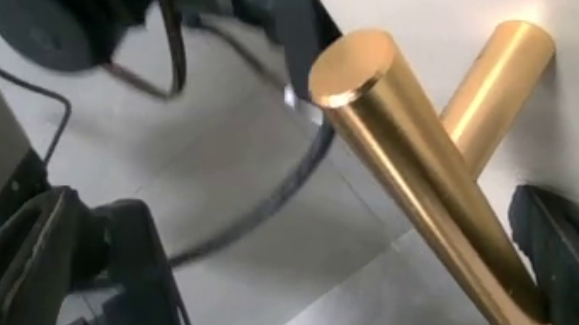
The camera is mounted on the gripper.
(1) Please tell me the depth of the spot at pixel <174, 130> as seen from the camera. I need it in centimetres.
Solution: Approximately 68.4 centimetres.
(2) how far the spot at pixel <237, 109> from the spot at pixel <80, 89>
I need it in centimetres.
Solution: That's roughly 18.3 centimetres.
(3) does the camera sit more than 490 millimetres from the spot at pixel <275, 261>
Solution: Yes
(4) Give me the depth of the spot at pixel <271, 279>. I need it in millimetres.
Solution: Roughly 872 millimetres.
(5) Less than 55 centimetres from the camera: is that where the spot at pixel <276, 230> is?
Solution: No
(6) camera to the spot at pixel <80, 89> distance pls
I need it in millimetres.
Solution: I'd estimate 630 millimetres.
